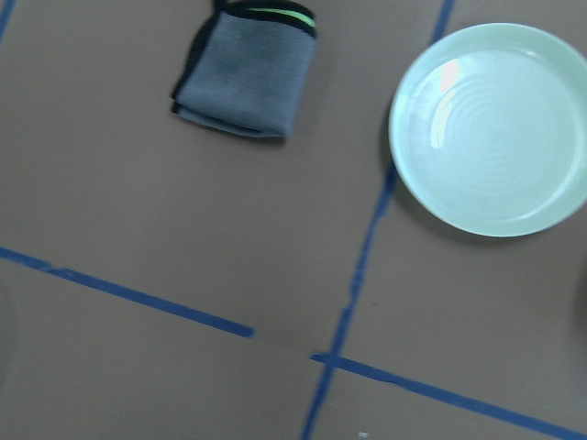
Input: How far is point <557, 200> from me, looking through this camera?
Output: 14.4 inches
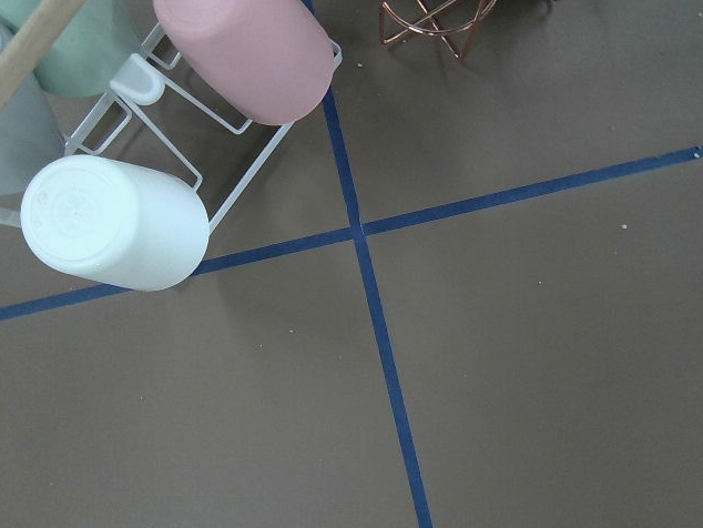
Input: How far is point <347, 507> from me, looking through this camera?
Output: 15.3 inches
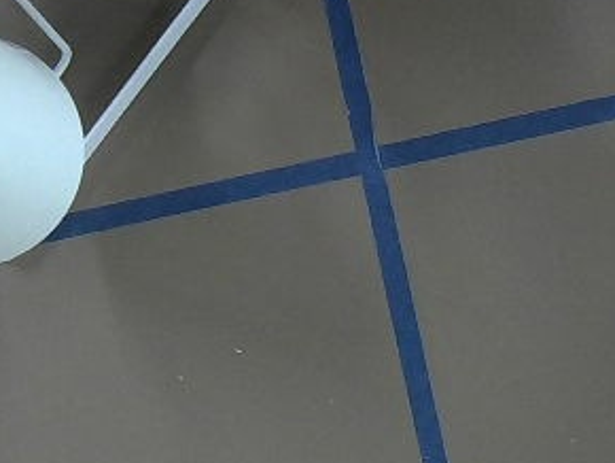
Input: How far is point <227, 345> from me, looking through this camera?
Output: 15.6 inches
